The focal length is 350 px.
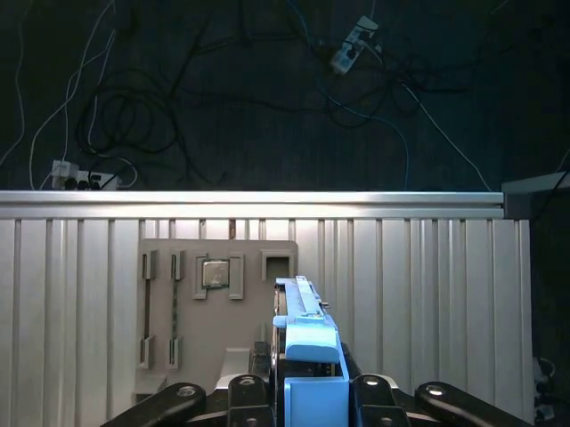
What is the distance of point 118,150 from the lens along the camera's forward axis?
4.095 ft

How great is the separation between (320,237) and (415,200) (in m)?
0.141

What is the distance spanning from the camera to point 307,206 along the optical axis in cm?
47.5

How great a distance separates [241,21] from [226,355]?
1.214 metres

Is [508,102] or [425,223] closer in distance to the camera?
[425,223]

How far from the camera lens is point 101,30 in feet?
4.128

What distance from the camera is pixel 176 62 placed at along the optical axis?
49.71 inches

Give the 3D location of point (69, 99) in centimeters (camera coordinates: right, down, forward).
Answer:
(-77.3, -42.7, 125.0)

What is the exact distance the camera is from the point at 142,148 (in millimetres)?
1252

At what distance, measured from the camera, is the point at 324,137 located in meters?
1.284

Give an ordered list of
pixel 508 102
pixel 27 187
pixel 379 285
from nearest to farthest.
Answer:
1. pixel 379 285
2. pixel 27 187
3. pixel 508 102

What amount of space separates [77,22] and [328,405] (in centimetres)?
157.6

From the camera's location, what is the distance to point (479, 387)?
477 millimetres

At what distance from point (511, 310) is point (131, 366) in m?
0.520

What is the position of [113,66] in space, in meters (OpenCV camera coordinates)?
(-0.617, -0.548, 1.258)

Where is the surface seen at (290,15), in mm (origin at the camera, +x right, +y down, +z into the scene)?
(22, -741, 1277)

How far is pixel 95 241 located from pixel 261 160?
0.860 metres

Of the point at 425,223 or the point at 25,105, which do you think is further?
the point at 25,105

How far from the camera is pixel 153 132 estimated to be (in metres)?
1.256

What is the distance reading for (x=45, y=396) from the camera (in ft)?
1.477

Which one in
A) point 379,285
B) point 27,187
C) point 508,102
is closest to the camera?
point 379,285

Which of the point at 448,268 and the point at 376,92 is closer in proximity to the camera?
the point at 448,268

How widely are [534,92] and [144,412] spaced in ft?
5.402
